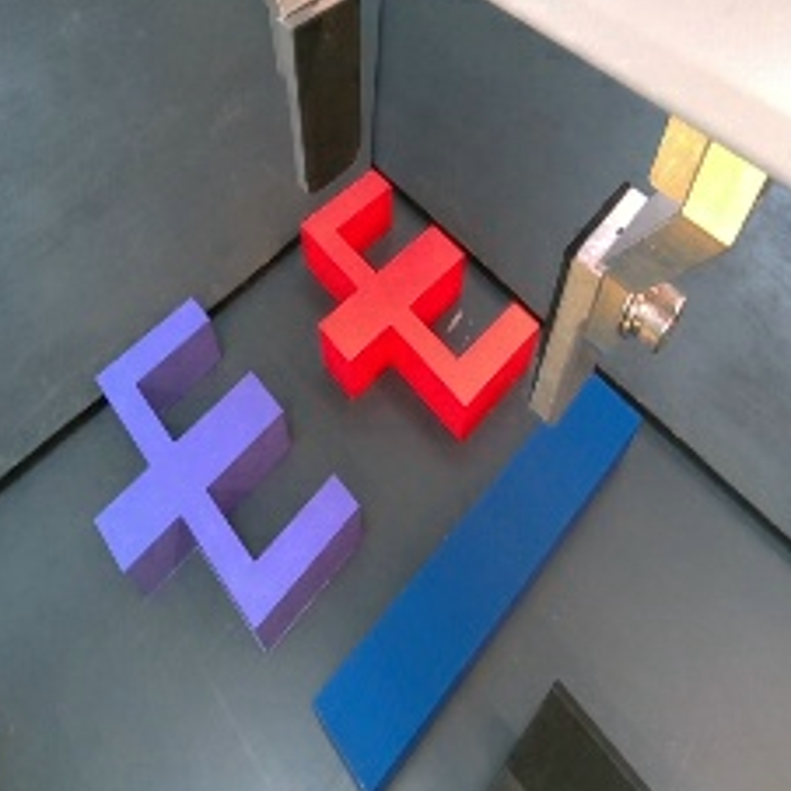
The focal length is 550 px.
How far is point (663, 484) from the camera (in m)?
0.32
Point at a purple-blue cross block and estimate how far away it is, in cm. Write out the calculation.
Position in the image: (187, 495)
Opposite edges: (106, 371), (300, 610)
Span in pixels = sqrt((300 - 106)**2 + (610 - 371)**2) = 308 px
Real span ~ 15.6 cm
Depth = focal length * real span / span in pixels = 550 * 15.6 / 308 = 27.9 cm
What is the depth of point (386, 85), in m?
0.43
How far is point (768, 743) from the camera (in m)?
0.26
